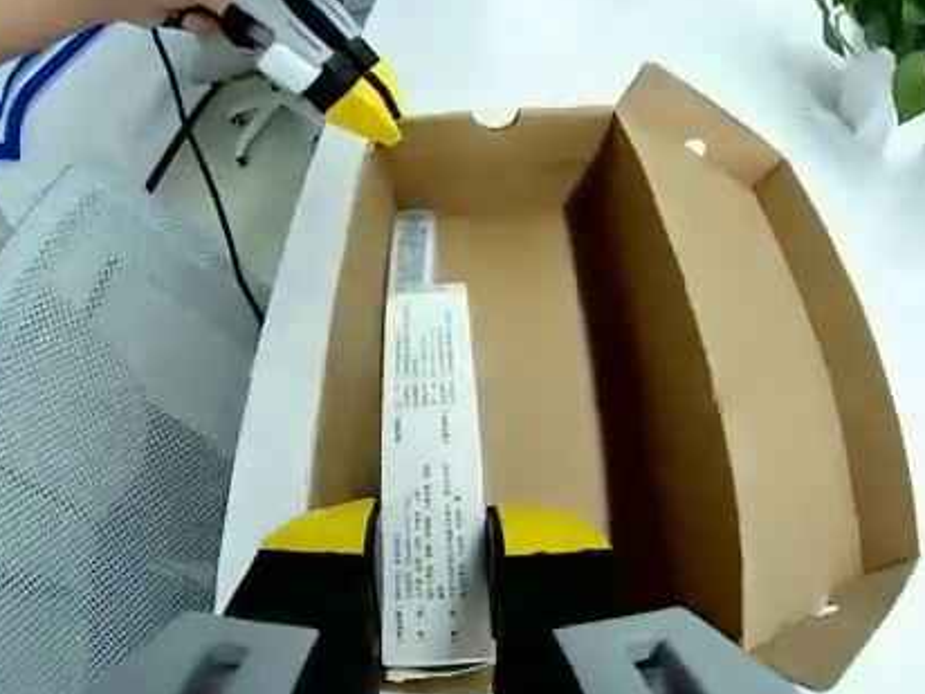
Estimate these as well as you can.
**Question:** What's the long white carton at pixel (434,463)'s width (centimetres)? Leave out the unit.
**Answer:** 2.5

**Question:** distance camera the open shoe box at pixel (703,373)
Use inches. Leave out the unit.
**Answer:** 6.6

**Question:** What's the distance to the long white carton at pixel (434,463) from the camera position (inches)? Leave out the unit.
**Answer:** 4.5

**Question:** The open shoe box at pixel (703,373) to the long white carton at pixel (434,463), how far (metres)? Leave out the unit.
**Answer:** 0.122

